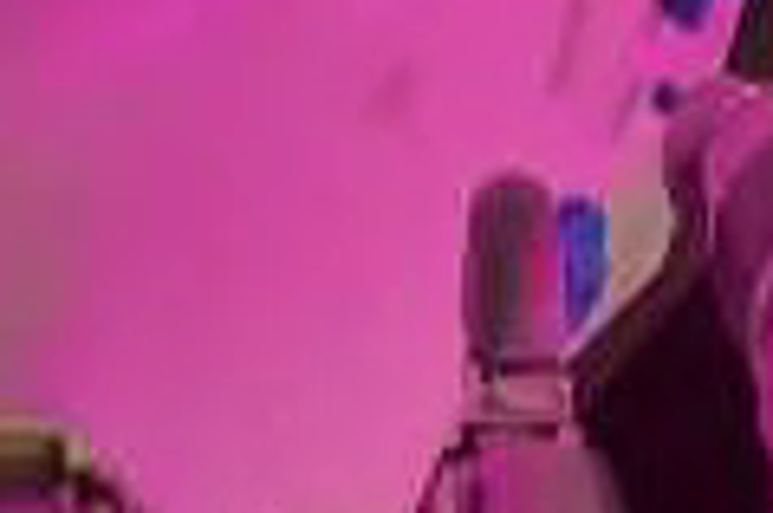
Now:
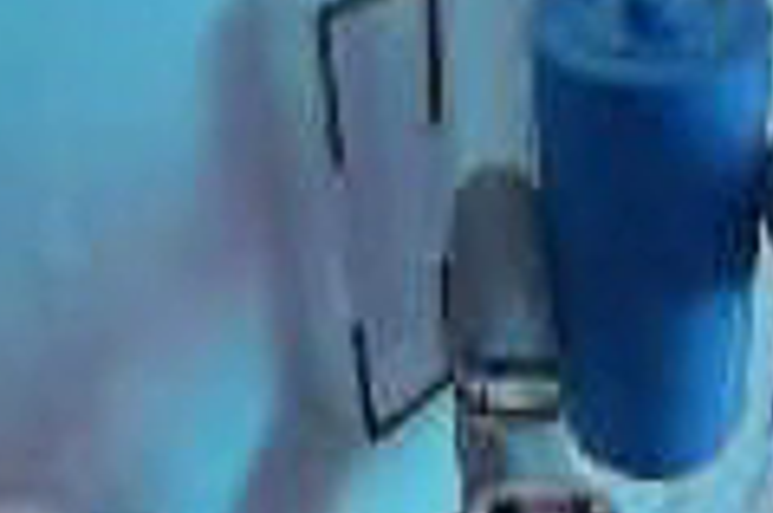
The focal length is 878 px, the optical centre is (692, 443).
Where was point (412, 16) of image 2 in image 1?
out of view
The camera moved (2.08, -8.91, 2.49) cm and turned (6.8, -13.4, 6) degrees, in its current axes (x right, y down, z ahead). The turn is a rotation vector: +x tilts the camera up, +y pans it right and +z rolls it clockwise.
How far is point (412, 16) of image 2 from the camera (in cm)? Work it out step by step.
In image 1: out of view, so can't triangulate
Depth ≈ 11.2 cm
